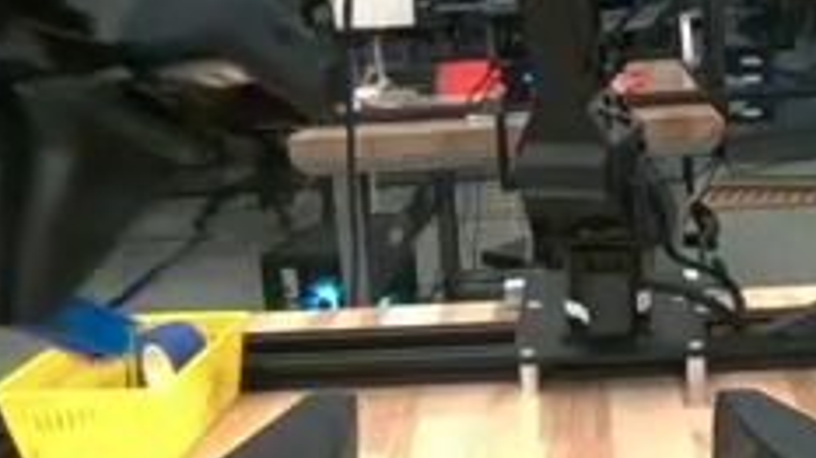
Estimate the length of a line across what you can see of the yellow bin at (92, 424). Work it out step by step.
Real size ≈ 14.8 cm
Edge pixels: (16, 444), (241, 364)
Apparent size = √((241 − 16)² + (444 − 364)²) = 239 px
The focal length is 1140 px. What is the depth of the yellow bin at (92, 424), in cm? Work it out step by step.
Depth = focal length × real size ÷ apparent size = 1140 × 14.8 ÷ 239 = 70.6 cm
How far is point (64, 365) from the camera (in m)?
0.719
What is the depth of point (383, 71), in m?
2.355
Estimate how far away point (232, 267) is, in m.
3.880
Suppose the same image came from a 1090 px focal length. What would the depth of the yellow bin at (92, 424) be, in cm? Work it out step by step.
Depth = focal length × real size ÷ apparent size = 1090 × 14.8 ÷ 239 = 67.5 cm
